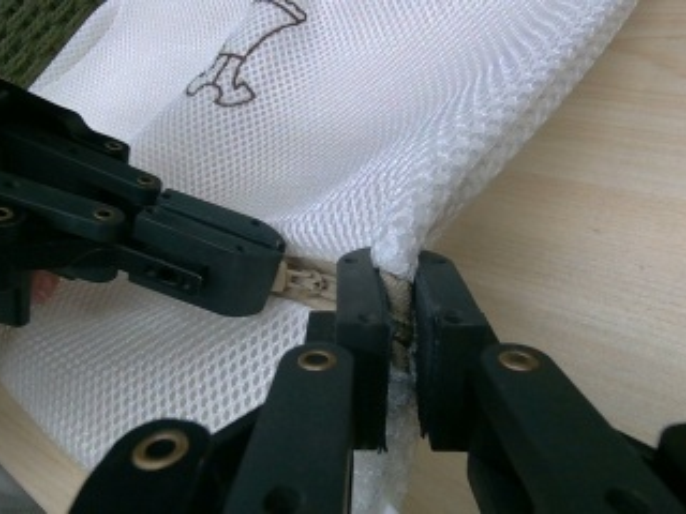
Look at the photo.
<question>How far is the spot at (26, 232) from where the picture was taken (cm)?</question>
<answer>About 12.0 centimeters.</answer>
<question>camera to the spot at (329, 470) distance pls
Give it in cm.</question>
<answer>I'd estimate 5.1 centimeters.</answer>
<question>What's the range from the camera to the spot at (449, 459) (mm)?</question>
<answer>Looks like 138 millimeters.</answer>
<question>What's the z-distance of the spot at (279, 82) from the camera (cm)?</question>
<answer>That's 23.1 centimeters.</answer>
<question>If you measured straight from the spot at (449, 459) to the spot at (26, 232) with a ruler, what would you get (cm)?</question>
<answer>It comes to 13.2 centimeters.</answer>
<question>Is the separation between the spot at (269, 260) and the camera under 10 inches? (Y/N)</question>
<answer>Y</answer>
